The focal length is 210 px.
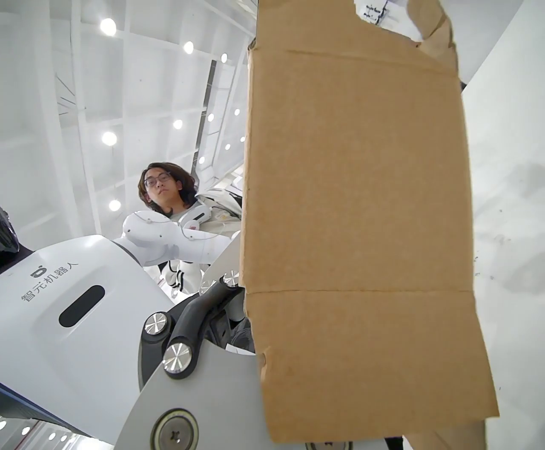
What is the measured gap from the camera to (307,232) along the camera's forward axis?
2.67 inches

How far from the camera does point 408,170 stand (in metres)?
0.068

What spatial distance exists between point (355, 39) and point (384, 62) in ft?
0.048

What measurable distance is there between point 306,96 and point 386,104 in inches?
1.17

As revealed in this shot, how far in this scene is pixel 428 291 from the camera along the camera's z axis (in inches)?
2.46

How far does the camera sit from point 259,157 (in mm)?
69

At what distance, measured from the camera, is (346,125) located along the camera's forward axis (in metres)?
0.070

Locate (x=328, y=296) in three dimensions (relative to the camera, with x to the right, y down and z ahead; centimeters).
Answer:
(2.2, 2.5, 6.5)

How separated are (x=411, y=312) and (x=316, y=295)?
0.101 ft

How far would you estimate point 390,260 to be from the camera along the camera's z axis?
0.065 metres

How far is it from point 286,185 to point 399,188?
0.039 metres

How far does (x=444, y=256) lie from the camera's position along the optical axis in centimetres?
6.5

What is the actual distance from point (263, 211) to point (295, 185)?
0.047 feet

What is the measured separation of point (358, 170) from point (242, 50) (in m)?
6.182

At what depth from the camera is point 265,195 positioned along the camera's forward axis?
0.225 ft

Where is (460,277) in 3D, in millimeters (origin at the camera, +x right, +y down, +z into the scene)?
(69, 19, 64)

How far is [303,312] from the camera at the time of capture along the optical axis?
6.4 cm

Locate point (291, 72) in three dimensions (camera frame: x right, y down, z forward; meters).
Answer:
(0.012, -0.054, 0.072)
